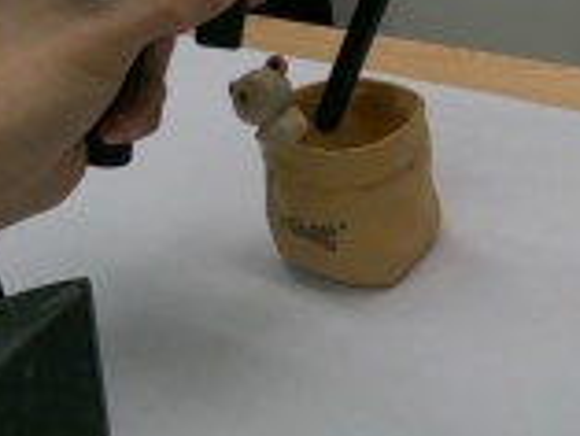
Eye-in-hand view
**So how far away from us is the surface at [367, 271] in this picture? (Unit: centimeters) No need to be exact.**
37 cm.

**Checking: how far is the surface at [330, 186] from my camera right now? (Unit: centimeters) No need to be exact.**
35 cm.

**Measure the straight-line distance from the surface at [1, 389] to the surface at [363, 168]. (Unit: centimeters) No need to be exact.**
27 cm.

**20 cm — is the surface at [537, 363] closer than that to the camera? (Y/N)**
N.

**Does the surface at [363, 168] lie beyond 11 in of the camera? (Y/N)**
Y.

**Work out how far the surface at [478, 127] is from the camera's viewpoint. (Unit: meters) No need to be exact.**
0.49 m.

